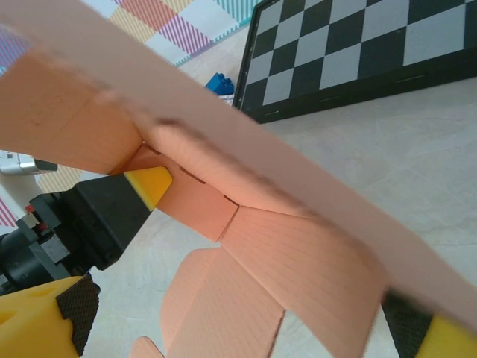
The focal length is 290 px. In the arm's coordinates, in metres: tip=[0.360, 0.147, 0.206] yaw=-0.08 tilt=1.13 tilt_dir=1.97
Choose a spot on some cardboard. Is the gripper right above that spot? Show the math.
Cardboard: at (303, 236)
Spot straight below the gripper: (299, 297)
Gap right in the picture ≈ -0.002 m
Gap up in the picture ≈ 0.027 m
Picture right, in the arm's axes = (cos(yaw), sin(yaw)) = (cos(-0.08), sin(-0.08)) = (0.997, -0.080)
Picture up, in the arm's axes = (-sin(yaw), cos(yaw)) = (0.080, 0.997)
Move = gap right * picture right + gap up * picture up = -0.002 * (0.997, -0.080) + 0.027 * (0.080, 0.997) = (0.000, 0.027) m
Goal = tip + move = (0.360, 0.147) + (0.000, 0.027) = (0.360, 0.174) m
Length of the move = sqrt(0.000^2 + 0.027^2) = 0.027 m
Lined up (within 0.02 m)? 0.027 >= 0.02, so no
